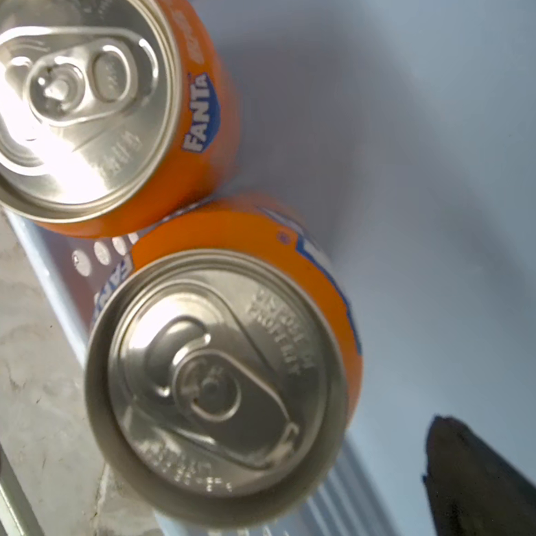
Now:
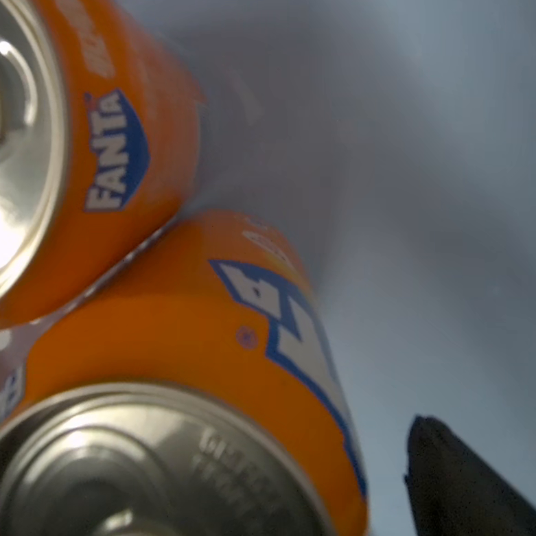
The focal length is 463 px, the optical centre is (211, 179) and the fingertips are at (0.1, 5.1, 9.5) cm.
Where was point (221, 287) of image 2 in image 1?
[264, 214]
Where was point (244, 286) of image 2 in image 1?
[279, 218]
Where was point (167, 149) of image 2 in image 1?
[228, 119]
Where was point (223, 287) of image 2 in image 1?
[266, 215]
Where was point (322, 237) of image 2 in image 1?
[332, 215]
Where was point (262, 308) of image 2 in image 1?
[292, 228]
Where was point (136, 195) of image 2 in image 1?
[210, 146]
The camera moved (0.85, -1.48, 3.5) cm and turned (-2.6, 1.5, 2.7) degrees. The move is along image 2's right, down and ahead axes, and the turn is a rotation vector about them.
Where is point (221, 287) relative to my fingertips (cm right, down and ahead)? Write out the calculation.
In image 1: (264, 214)
Lens distortion: small
Without the rotation = (264, 214) rotated by (2.6, -1.5, -2.7) degrees = (253, 191)
Disparity in y = 191 - 287 = -96 px
Pixels from centre = 191 - 179 = 12 px
Depth = (focal length * move down - pixels from centre * move ahead) / disparity = (463 * (-1.48) - 12 * 3.5) / (-96) = (-685.24 - 42) / (-96) = -727.24 / (-96) = 7.6 cm
Right of the camera ~ 0.2 cm
Down from the camera ~ 1.6 cm
From the fingertips = (right, down, depth) - fingertips = (0.2, 1.6, 7.6) - (0.1, 5.1, 9.5) = (0.1, -3.5, -1.9) cm
Between the fingers? no
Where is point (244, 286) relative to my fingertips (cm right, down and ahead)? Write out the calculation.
In image 1: (279, 218)
Lens distortion: small
Without the rotation = (279, 218) rotated by (2.6, -1.5, -2.7) degrees = (268, 194)
Disparity in y = 194 - 286 = -92 px
Pixels from centre = 194 - 179 = 15 px
Depth = (focal length * move down - pixels from centre * move ahead) / disparity = (463 * (-1.48) - 15 * 3.5) / (-92) = (-685.24 - 52.5) / (-92) = -737.74 / (-92) = 8.0 cm
Right of the camera ~ 0.6 cm
Down from the camera ~ 1.7 cm
From the fingertips = (right, down, depth) - fingertips = (0.6, 1.7, 8.0) - (0.1, 5.1, 9.5) = (0.5, -3.4, -1.5) cm
Between the fingers? no
